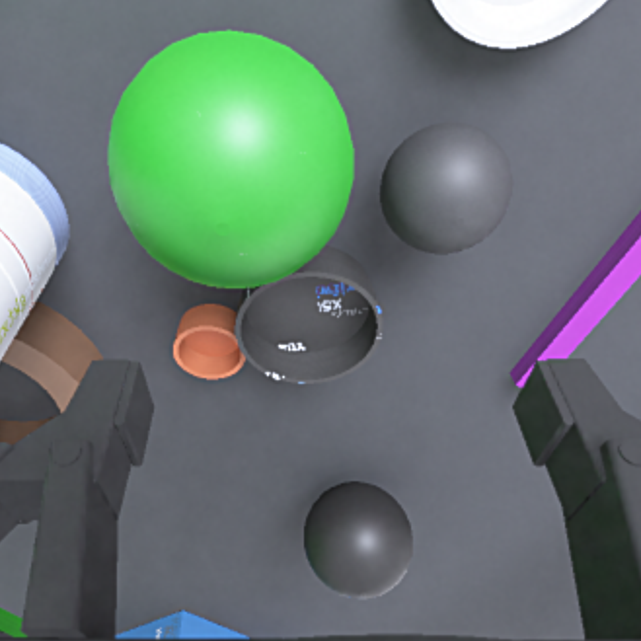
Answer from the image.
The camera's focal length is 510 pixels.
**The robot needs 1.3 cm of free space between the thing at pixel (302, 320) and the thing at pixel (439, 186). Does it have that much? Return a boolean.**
true

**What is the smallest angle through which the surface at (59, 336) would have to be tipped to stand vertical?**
0°

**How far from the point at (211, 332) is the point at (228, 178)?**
11.8 cm

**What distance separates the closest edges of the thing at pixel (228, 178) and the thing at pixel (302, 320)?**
1.5 cm

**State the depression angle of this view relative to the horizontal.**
50°

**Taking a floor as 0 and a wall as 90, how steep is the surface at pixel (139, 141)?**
49°

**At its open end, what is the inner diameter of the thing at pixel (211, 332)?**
2.6 cm

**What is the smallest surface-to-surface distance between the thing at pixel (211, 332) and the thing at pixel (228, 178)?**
4.5 cm

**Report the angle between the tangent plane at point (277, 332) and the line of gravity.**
89°

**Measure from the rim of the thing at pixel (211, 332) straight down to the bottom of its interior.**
1.2 cm

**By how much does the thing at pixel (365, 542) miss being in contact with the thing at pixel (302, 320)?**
9.0 cm

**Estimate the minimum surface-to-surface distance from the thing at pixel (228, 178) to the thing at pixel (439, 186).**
1.4 cm

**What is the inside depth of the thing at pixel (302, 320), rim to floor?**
1.6 cm

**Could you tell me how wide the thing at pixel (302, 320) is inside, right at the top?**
5.3 cm

